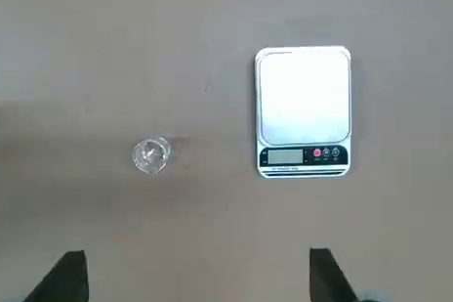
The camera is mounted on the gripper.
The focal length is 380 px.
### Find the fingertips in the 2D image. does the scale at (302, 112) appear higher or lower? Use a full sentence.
The scale at (302, 112) is higher in the 2D image.

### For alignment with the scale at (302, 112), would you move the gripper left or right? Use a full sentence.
In the photo, the scale at (302, 112) is found to the right of the gripper.

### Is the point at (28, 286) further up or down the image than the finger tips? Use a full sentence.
The point at (28, 286) is further down in the image.

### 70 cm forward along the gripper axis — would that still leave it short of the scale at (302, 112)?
no

